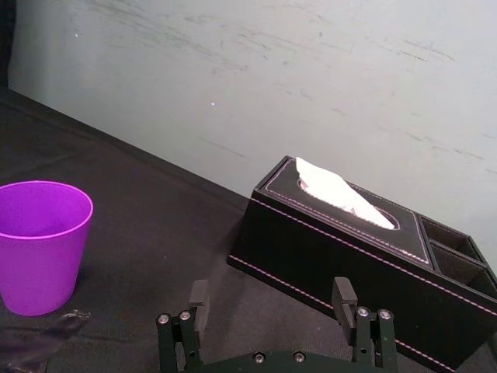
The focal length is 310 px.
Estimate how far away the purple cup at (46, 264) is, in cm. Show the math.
Real span ≈ 9.5 cm
Edges: (46, 181), (46, 312)
Span in the image = 312 - 181 = 131 px
Distance = focal length * real span / span in the image = 310 * 9.5 / 131 = 22.5 cm
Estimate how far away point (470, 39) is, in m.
0.501
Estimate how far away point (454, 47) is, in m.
0.512
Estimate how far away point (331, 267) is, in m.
0.284
